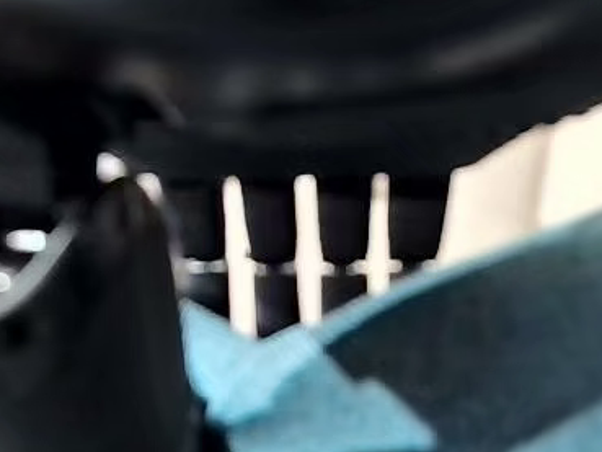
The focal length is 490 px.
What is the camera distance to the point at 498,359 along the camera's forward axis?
10.6 cm

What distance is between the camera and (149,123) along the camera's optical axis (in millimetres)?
69

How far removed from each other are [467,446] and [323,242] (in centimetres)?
6.8

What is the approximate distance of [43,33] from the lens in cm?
5.4

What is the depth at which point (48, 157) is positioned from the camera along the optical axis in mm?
64

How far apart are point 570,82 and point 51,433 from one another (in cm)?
8.0

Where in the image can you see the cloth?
(594, 402)

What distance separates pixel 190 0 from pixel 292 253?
0.096 metres

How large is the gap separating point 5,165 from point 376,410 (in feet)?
0.248

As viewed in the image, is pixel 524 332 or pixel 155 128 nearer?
pixel 155 128

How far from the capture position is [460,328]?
0.371 ft

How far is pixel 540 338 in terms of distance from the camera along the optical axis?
107mm

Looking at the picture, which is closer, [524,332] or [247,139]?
[247,139]

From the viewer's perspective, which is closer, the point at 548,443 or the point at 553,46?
the point at 553,46

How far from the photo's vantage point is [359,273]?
14.3 centimetres

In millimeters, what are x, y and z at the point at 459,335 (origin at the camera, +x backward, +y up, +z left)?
(-112, -26, -37)

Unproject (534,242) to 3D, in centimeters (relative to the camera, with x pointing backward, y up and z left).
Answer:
(-12.4, -0.4, -6.0)

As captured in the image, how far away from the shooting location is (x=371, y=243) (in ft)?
0.480
